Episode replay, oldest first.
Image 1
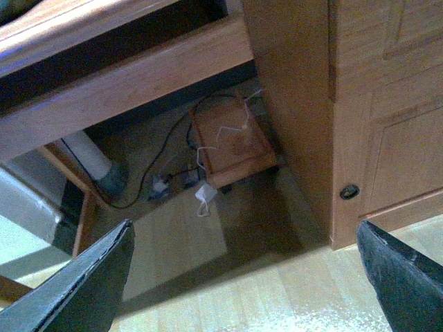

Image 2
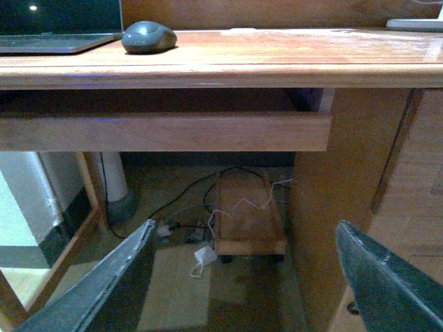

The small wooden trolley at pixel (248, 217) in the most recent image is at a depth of 100.7 centimeters.
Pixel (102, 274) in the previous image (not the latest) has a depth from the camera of 7.7 centimeters.
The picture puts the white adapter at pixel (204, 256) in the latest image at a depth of 96.1 centimeters.
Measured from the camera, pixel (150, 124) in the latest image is 33.8 centimeters away.
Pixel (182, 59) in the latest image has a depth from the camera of 34.0 centimeters.
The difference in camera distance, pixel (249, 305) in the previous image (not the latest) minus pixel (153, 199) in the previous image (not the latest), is -34.3 centimeters.
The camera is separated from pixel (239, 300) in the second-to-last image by 71.0 centimeters.
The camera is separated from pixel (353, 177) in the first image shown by 48.2 centimeters.
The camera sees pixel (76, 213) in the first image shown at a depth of 98.6 centimeters.
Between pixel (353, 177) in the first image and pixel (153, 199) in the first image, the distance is 74.6 centimeters.
